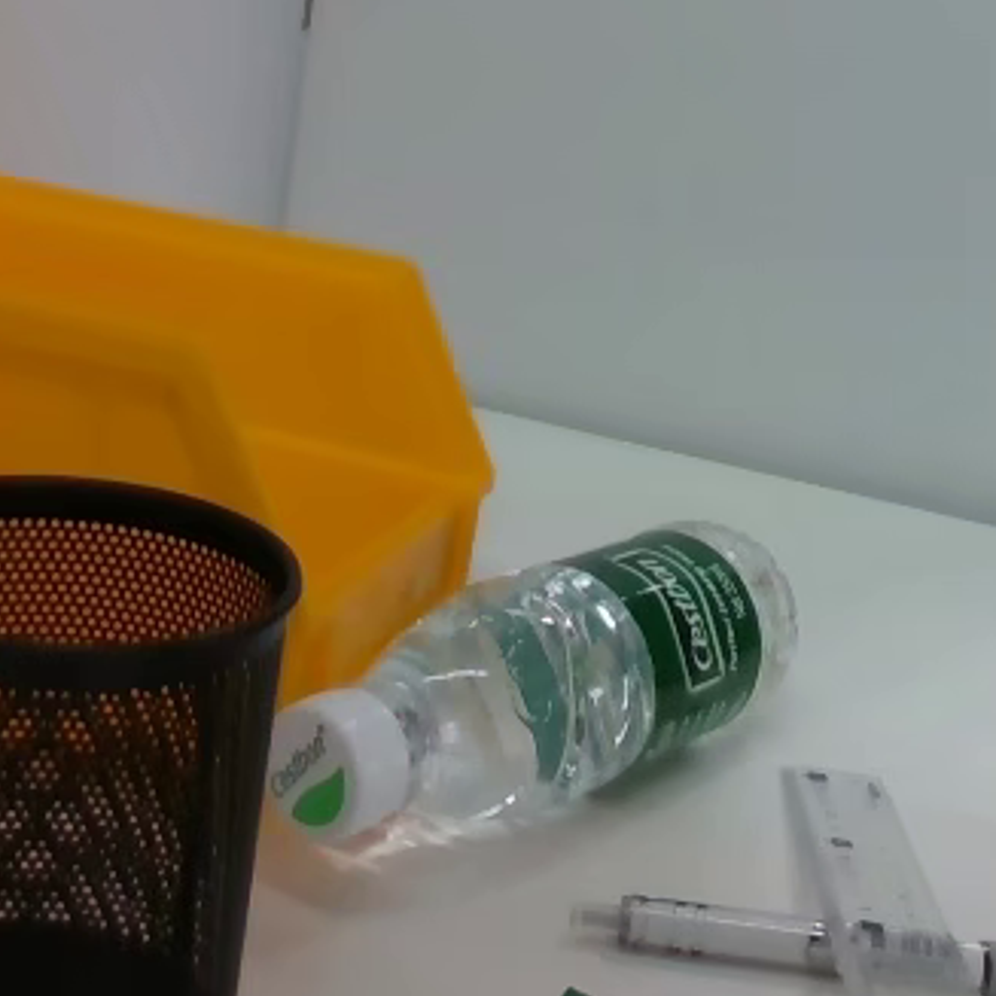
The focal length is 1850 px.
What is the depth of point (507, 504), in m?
0.722
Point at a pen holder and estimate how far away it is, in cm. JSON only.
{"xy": [47, 656], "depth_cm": 28.2}
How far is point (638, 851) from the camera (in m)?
0.465
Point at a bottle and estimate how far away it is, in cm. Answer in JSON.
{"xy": [555, 674], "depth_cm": 45.3}
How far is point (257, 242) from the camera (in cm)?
54.7
